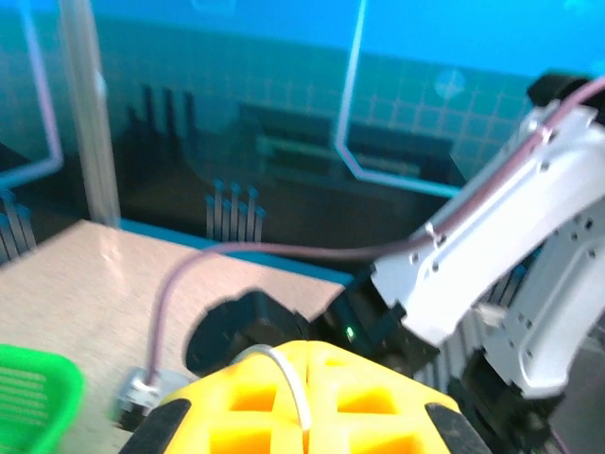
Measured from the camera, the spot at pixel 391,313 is 25.5cm away.
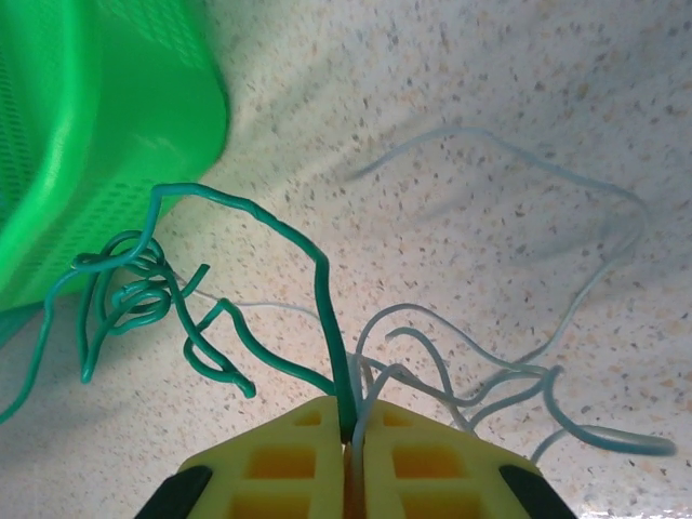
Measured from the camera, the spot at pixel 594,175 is 14.0cm away.
